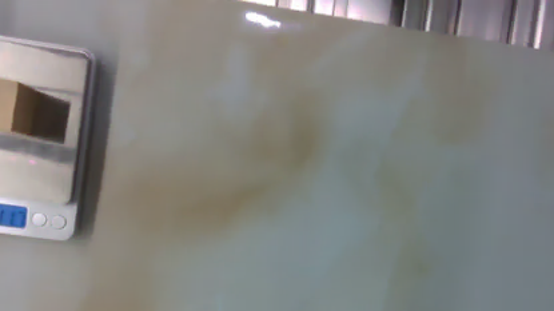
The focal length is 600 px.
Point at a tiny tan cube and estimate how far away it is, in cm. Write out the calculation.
Position in the image: (6, 107)
Edge pixels: (11, 131), (19, 83)
Span in the image = √((19 - 11)² + (131 - 83)²) = 49 px
Physical span ≈ 2.8 cm
Depth = focal length × physical span / span in the image = 600 × 2.8 / 49 = 34.3 cm
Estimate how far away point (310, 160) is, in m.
0.419
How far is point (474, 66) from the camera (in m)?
0.425
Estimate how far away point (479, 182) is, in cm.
42.9
